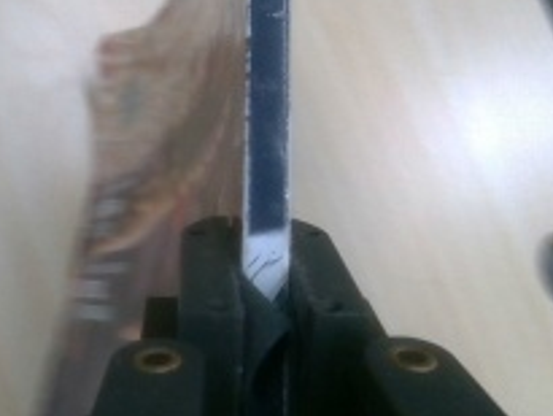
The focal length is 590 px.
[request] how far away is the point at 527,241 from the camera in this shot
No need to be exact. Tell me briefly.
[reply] About 38 cm.
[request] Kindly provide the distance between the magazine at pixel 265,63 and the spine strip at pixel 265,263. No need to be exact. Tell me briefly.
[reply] The distance is about 3 cm.
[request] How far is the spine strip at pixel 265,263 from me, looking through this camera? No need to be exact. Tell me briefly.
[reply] Depth: 9 cm.
